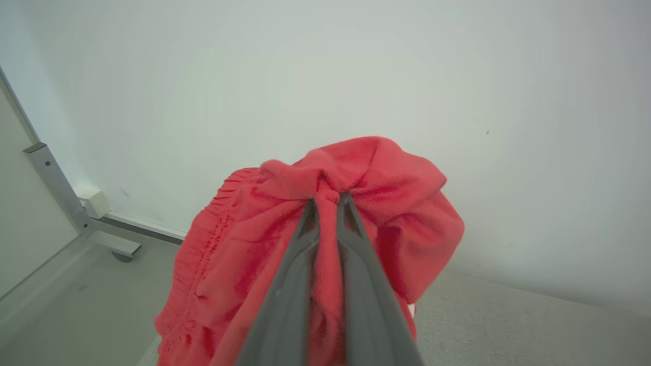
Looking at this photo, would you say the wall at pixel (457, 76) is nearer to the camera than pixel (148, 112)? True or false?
True.
